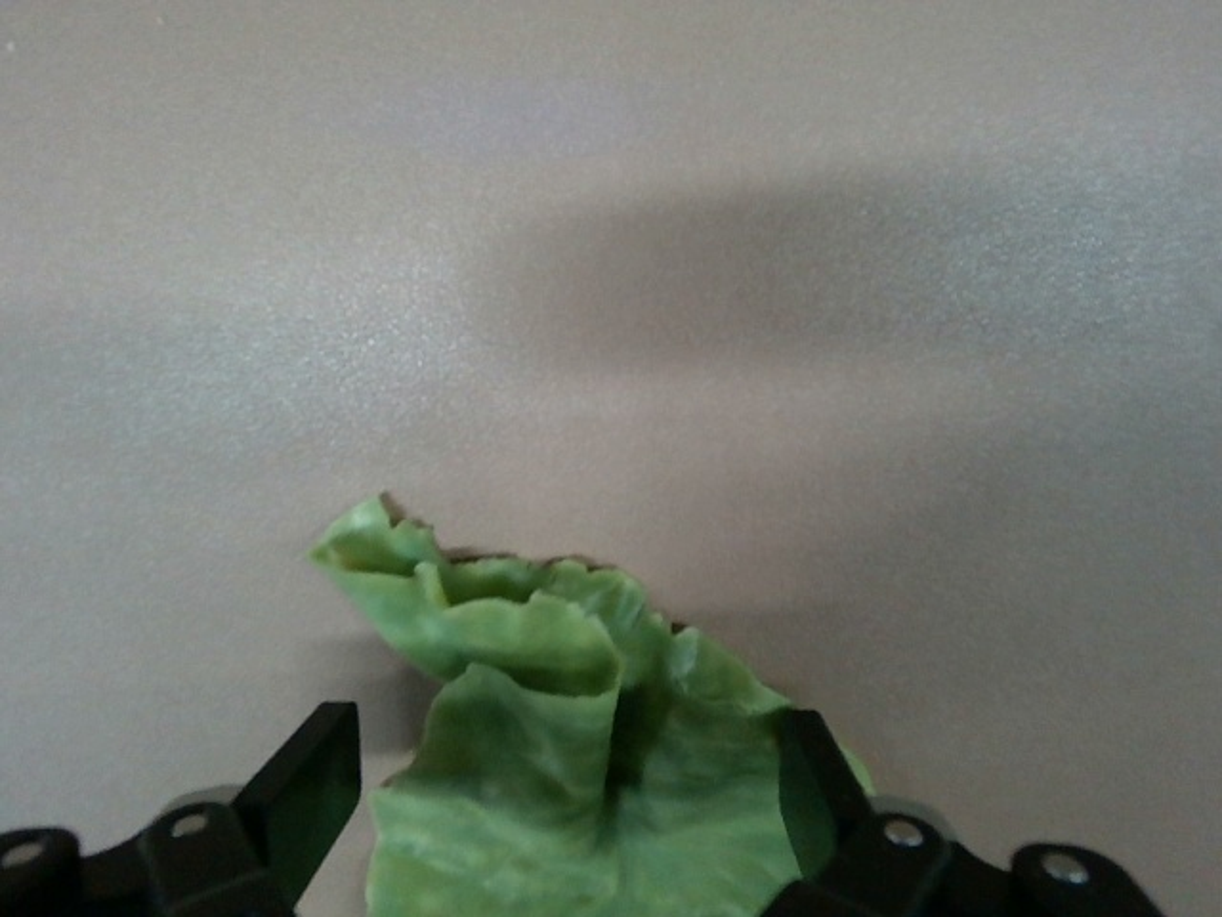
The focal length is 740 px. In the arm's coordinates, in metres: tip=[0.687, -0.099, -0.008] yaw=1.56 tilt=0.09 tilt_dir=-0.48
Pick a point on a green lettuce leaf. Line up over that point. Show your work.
Green lettuce leaf: pixel (592, 774)
Going straight down, the gripper lands at: (570, 746)
Gap right in the image ≈ 0.007 m
Gap up in the image ≈ 0.004 m
Image right, in the arm's axes = (cos(yaw), sin(yaw)) = (cos(1.56), sin(1.56)) = (0.011, 1.000)
Image up, in the arm's axes = (-sin(yaw), cos(yaw)) = (-1.000, 0.011)
Move = gap right * image right + gap up * image up = 0.007 * (0.011, 1.000) + 0.004 * (-1.000, 0.011) = (-0.004, 0.007) m
New position = tip + move = (0.687, -0.099) + (-0.004, 0.007) = (0.683, -0.092) m
Distance to move = sqrt((-0.004)^2 + 0.007^2) = 0.008 m
Lined up already (within 0.02 m)? 0.008 < 0.02, so yes
